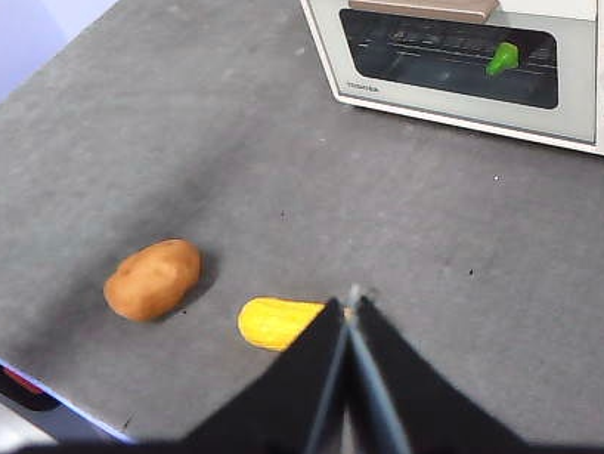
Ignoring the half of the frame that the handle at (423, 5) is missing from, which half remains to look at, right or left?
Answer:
Right.
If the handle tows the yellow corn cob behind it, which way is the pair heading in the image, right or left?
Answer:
Right.
